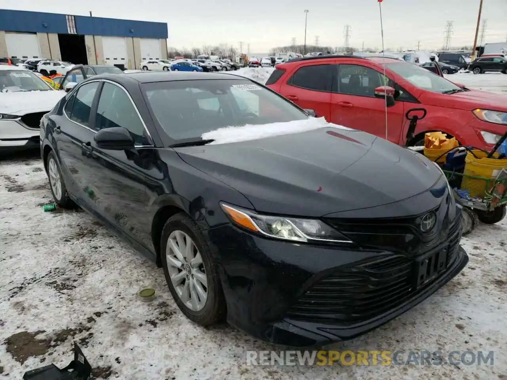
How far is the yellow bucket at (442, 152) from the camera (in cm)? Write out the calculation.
Edge pixels: (423, 152), (458, 146)
Physical size ≈ 36.3 cm
Size in pixels = √((458 - 423)² + (152 - 146)²) = 36 px
Focal length ≈ 390 px
Distance from the camera = focal length · physical size / size in pixels = 390 · 36.3 / 36 = 393.2 cm
